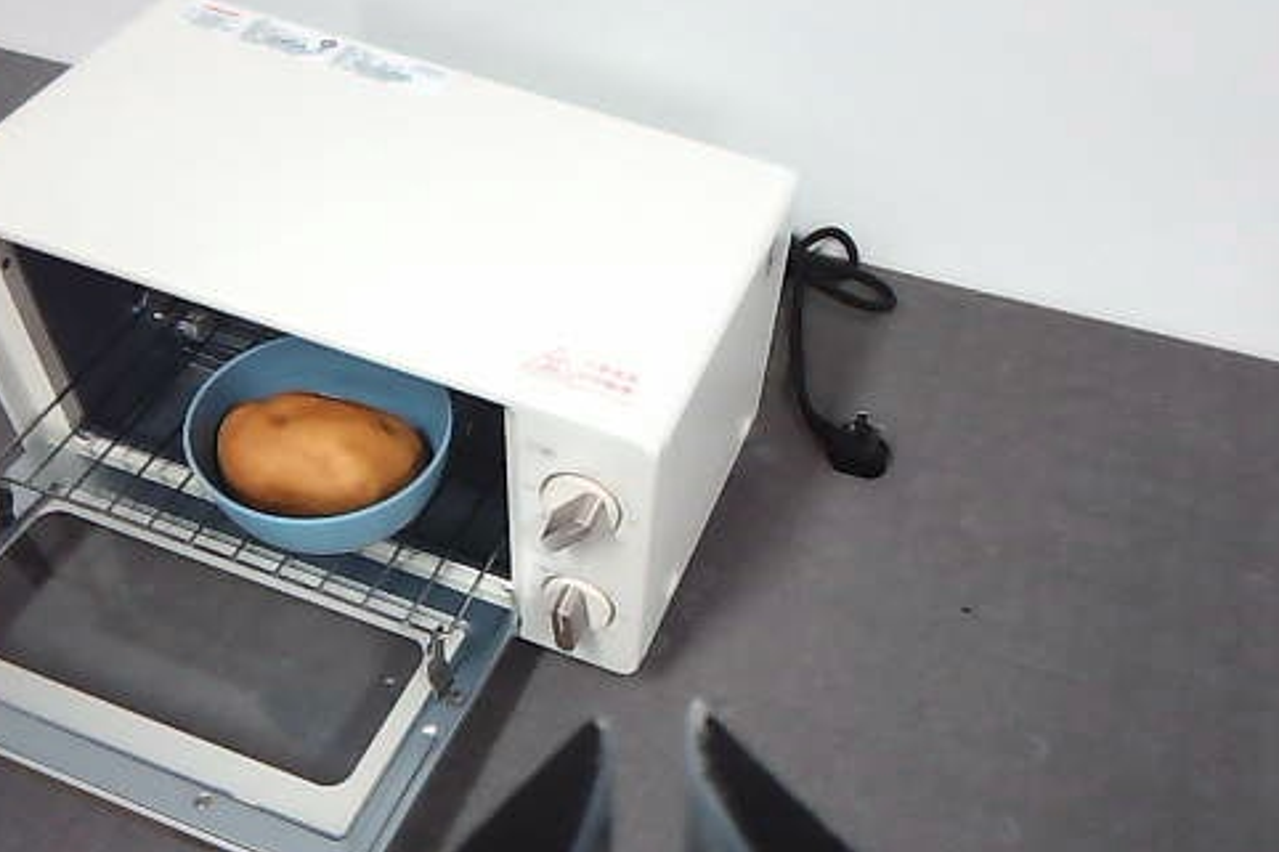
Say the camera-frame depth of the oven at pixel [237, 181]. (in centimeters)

55.0 cm

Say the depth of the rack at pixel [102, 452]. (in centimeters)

64.0 cm

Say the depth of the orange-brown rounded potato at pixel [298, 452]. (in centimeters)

53.6 cm

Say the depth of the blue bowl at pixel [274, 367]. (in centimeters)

56.2 cm

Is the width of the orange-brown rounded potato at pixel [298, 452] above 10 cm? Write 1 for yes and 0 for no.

0

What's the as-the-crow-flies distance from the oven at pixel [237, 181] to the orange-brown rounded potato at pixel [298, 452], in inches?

5.1 in

